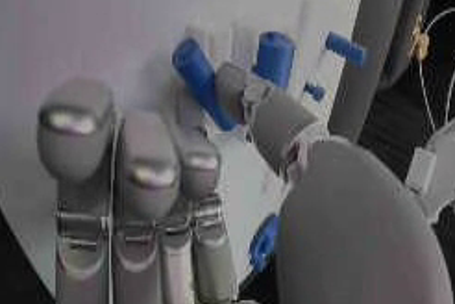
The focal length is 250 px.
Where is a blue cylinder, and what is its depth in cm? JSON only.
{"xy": [276, 50], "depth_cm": 14.4}
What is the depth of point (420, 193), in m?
0.31
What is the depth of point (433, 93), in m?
2.26
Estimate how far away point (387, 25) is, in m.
0.47
